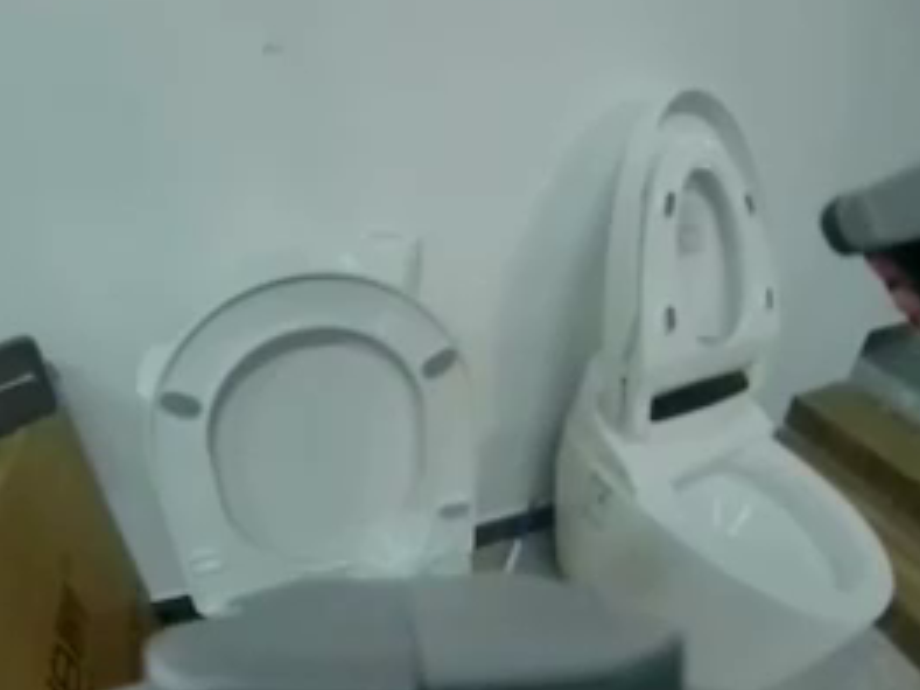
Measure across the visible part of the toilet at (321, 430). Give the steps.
Real size ~ 34.0 cm
Endpoints: (153, 459), (467, 406)
Apparent size = sqrt((467 - 153)**2 + (459 - 406)**2) = 318 px
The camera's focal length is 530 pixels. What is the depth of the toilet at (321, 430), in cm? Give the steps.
Depth = focal length * real size / apparent size = 530 * 34.0 / 318 = 56.7 cm
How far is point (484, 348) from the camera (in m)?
0.955
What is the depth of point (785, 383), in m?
1.388
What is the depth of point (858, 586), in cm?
62.9
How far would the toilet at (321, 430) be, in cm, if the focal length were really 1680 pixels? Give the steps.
Depth = focal length * real size / apparent size = 1680 * 34.0 / 318 = 179.6 cm
